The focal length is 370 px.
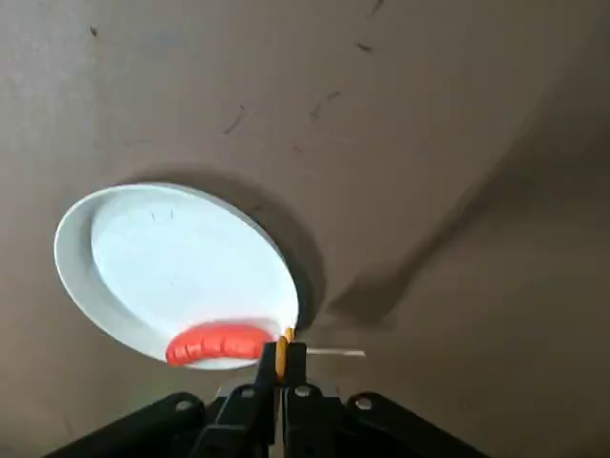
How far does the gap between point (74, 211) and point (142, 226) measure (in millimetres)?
44

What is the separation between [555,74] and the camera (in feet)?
0.586

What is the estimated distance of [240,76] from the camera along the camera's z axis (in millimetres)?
198

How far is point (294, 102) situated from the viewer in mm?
202

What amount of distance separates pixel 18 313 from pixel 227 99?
0.306 m

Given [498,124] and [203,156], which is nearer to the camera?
[498,124]

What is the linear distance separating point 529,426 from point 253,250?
313 millimetres

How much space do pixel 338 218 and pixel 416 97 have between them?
3.39 inches

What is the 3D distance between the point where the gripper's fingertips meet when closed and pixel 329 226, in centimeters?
11.0

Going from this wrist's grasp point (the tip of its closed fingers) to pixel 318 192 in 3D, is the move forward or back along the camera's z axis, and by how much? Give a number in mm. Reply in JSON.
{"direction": "forward", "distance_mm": 77}

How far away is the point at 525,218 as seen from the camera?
0.224 meters

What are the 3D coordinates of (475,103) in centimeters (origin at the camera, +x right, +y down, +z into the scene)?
(8.8, -6.6, 19.1)

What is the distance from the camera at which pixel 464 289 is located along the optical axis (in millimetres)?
261

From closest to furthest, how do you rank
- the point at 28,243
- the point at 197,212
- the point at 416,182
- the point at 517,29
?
the point at 517,29 < the point at 416,182 < the point at 197,212 < the point at 28,243

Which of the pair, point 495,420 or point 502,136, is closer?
point 502,136

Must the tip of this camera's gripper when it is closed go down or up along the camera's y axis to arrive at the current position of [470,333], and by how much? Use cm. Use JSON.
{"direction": "down", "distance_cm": 2.5}

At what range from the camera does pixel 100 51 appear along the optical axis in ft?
0.653

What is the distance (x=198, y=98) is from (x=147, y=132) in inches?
1.64

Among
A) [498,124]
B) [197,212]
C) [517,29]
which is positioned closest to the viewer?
[517,29]

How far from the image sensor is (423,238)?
0.241 meters

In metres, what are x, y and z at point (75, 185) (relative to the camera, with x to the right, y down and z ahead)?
(-0.158, -0.031, 0.251)

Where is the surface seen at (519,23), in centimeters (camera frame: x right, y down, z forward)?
(9.8, -9.5, 16.9)

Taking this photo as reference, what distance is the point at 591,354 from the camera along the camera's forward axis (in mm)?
282

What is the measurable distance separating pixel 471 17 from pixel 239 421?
0.190m

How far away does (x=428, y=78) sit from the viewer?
0.187 meters

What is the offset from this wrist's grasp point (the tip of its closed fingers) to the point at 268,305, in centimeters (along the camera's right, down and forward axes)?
(-2.1, 0.3, 13.0)
